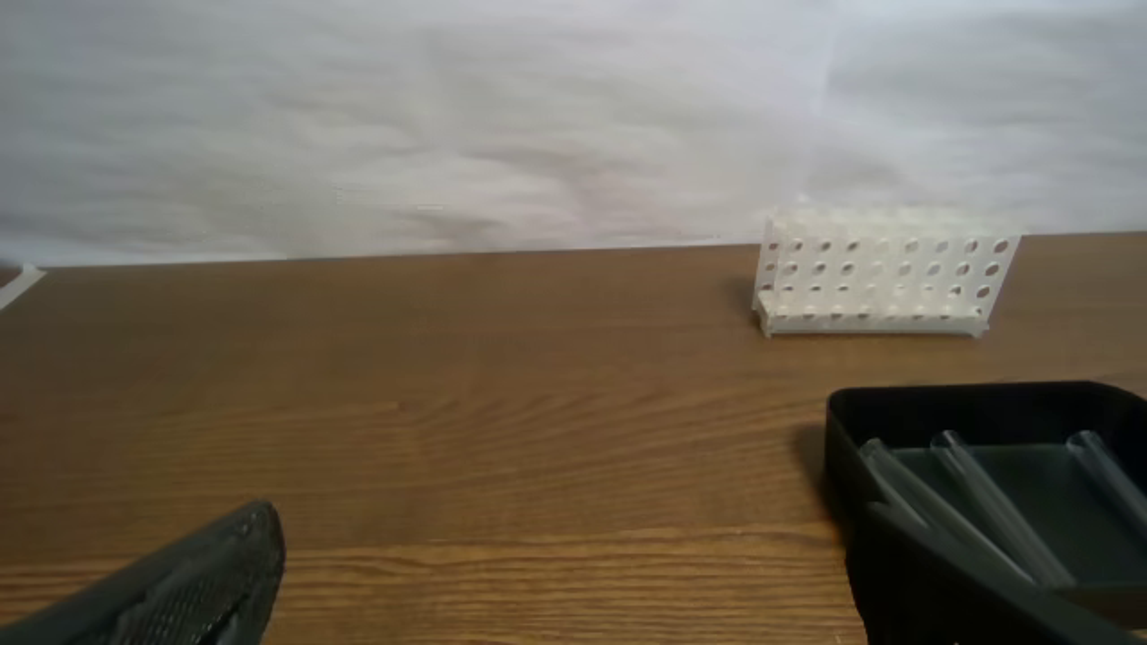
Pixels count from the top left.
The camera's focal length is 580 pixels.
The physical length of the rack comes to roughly 19 centimeters.
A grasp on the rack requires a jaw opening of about 10 centimeters.
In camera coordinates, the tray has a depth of 31 centimeters.
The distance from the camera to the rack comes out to 46 centimeters.
